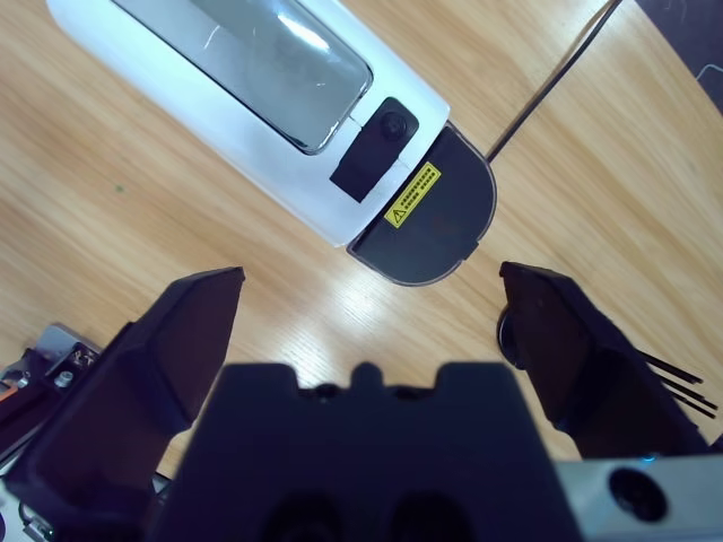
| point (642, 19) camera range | 36.7 centimeters |
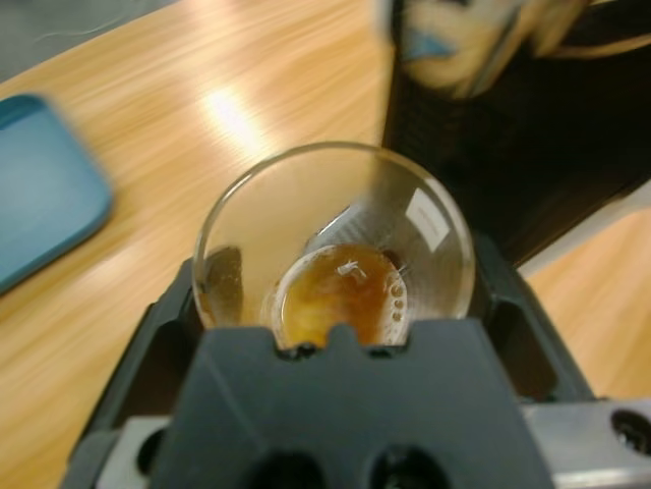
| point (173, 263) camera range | 19.1 centimeters |
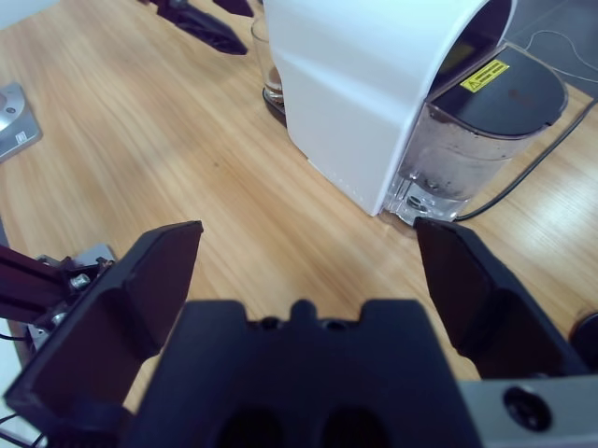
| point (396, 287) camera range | 30.4 centimeters |
